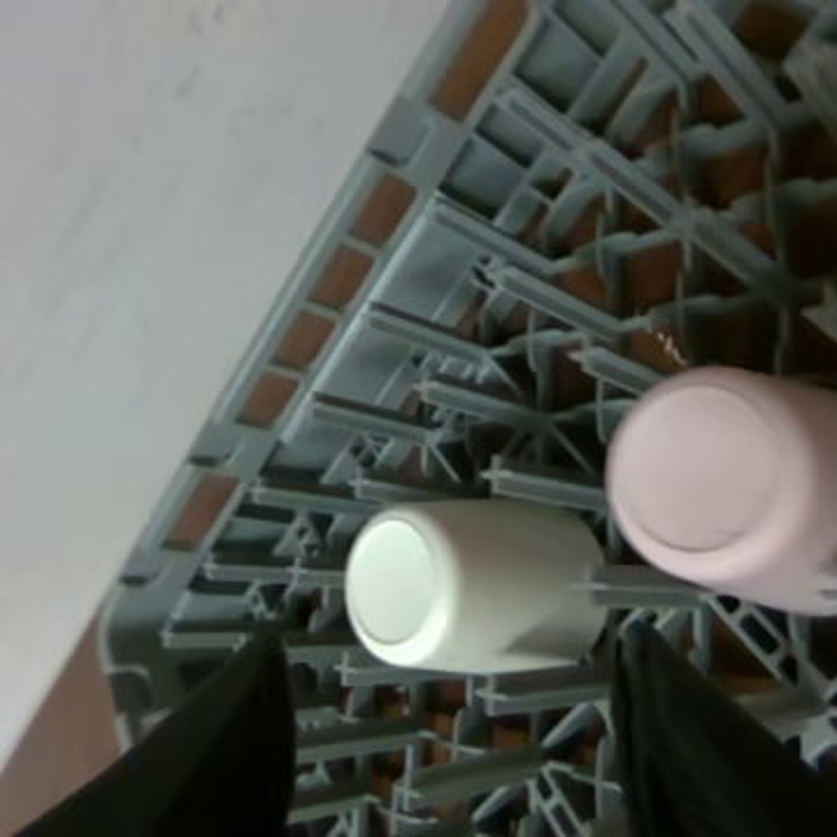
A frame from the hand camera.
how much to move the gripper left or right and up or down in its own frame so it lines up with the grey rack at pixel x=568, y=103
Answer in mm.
61 right, 57 up
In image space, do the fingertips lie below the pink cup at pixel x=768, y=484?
yes
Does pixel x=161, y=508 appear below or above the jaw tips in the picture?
above
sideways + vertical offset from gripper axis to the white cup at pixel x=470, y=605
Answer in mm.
10 right, 93 down
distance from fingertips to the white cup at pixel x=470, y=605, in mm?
163
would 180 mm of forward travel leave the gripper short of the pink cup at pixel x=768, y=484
no
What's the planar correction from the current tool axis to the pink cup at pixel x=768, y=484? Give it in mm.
81 right, 22 down
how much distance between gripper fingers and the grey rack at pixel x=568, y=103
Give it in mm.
341
